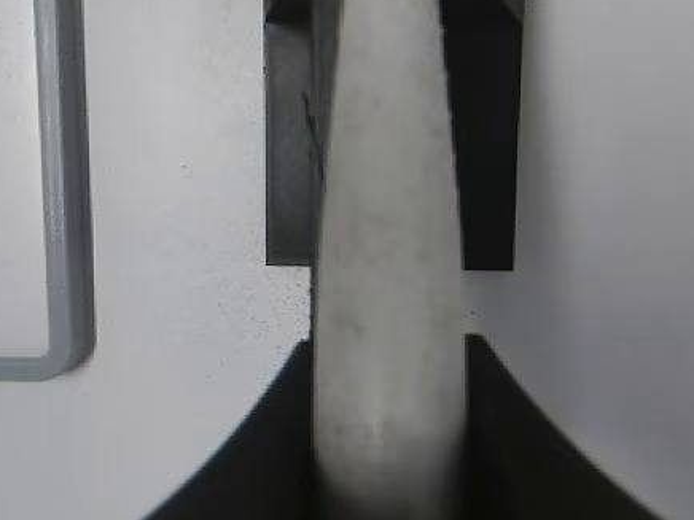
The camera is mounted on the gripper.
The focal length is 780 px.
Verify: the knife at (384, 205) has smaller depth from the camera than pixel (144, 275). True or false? True
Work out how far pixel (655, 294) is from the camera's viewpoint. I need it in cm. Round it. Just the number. 24
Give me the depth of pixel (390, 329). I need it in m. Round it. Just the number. 0.09
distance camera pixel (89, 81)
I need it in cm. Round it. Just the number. 24
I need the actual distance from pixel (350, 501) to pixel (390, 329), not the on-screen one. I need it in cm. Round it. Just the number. 2
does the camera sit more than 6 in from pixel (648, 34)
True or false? True
